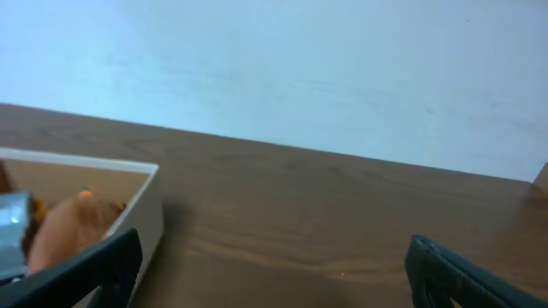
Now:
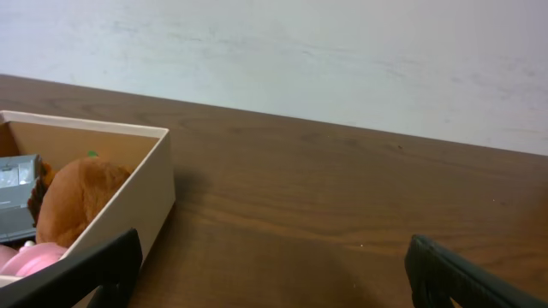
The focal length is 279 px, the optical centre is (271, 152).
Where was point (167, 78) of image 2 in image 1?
[156, 107]
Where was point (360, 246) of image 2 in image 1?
[340, 274]
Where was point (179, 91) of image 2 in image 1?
[168, 119]
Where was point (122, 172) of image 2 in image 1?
[112, 209]
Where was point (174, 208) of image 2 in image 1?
[162, 239]
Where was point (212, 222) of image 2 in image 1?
[199, 252]
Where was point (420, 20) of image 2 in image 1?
[393, 58]
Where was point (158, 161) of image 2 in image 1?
[148, 197]
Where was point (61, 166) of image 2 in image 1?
[53, 203]
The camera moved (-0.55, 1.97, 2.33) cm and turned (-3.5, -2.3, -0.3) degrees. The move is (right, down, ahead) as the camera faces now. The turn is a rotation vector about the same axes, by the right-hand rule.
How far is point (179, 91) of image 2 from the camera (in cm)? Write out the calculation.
Match in image 1: (168, 119)
Lens distortion: small
With the camera's turn undone = (168, 119) rotated by (3.5, 2.3, 0.3) degrees = (180, 102)
Parallax in y = 102 − 91 = 11 px
Pixels from centre = 102 − 152 = -50 px
Depth = (focal length × move down − pixels from centre × move ahead) / parallax = (279 × 1.97 − (-50) × 2.33) / 11 = (549.63 − (-116.5)) / 11 = 666.13 / 11 = 60.6 cm
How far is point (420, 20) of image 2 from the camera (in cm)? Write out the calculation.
Match in image 1: (393, 58)
Lens distortion: small
With the camera's turn undone = (393, 58) rotated by (3.5, 2.3, 0.3) degrees = (410, 37)
Parallax in y = 37 − 20 = 17 px
Pixels from centre = 37 − 152 = -115 px
Depth = (focal length × move down − pixels from centre × move ahead) / parallax = (279 × 1.97 − (-115) × 2.33) / 17 = (549.63 − (-267.95)) / 17 = 817.58 / 17 = 48.1 cm
